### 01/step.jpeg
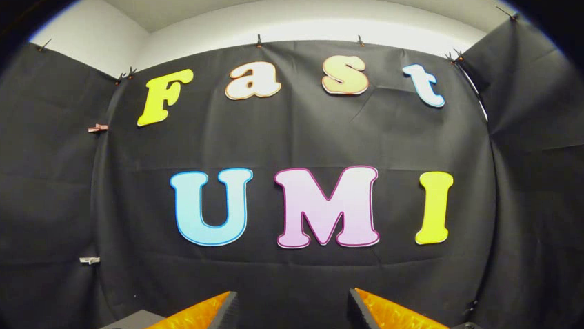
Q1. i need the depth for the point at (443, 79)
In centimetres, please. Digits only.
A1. 77.6

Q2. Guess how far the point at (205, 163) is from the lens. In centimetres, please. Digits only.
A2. 73.8

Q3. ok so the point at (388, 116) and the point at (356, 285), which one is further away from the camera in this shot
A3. point at (388, 116)

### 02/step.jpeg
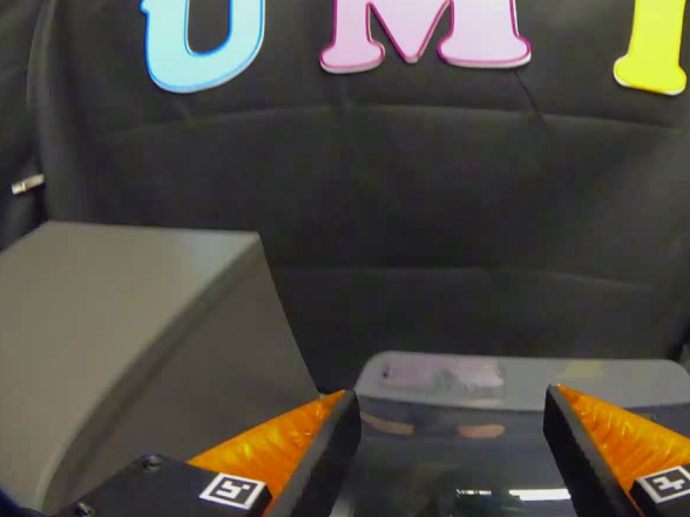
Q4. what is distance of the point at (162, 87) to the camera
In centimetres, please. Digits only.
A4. 64.0

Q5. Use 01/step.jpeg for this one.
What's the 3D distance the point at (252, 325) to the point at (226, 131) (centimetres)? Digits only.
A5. 82.1

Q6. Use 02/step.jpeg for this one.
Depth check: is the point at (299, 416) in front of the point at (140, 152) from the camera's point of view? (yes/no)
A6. Yes

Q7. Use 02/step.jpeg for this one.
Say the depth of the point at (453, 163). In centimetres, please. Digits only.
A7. 58.7

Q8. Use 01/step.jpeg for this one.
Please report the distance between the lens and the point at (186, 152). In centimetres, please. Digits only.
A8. 75.5

